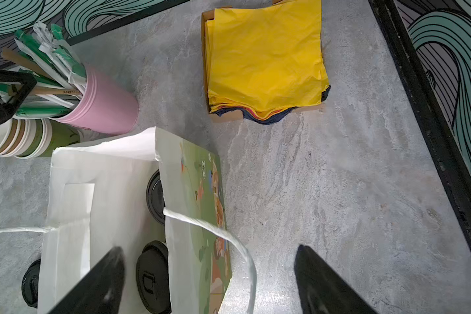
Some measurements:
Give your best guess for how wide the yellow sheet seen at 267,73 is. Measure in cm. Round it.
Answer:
Roughly 20 centimeters.
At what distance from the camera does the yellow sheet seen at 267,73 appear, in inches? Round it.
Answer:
16 inches from the camera.
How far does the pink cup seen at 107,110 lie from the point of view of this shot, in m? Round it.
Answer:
Its depth is about 0.41 meters.
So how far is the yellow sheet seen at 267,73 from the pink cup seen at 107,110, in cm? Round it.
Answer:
Around 31 centimeters, point to point.
